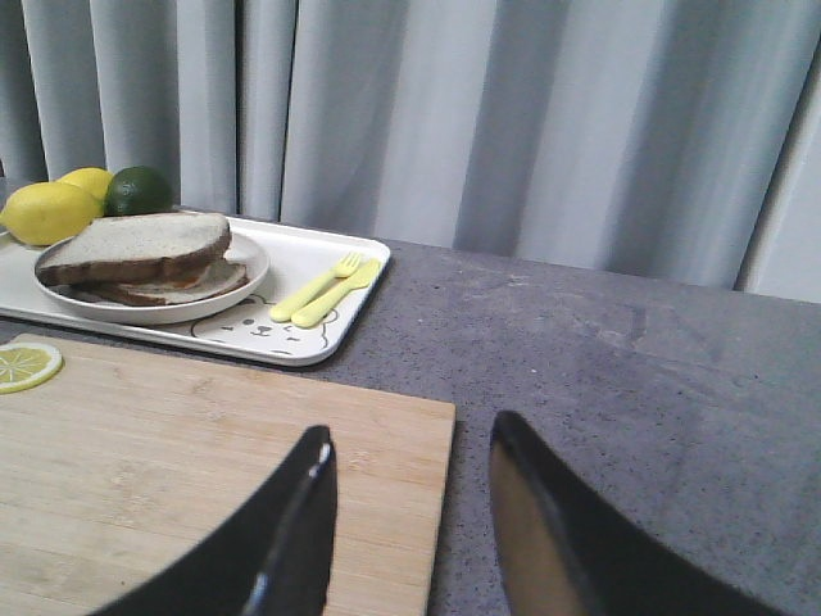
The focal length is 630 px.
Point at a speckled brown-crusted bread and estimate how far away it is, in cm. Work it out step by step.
Location: (152, 247)
Opposite edges: (47, 255), (230, 241)
Size in pixels = sqrt((230 - 47)^2 + (255 - 241)^2) = 184 px
Physical size ≈ 15.1 cm
Distance from the camera = focal length * physical size / size in pixels = 630 * 15.1 / 184 = 51.7 cm
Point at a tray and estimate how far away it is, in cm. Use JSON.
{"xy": [240, 330], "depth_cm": 52.9}
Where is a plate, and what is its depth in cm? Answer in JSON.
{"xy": [244, 250], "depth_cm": 65.2}
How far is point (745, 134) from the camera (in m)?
0.674
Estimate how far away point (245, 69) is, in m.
0.729
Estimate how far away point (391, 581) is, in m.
0.305
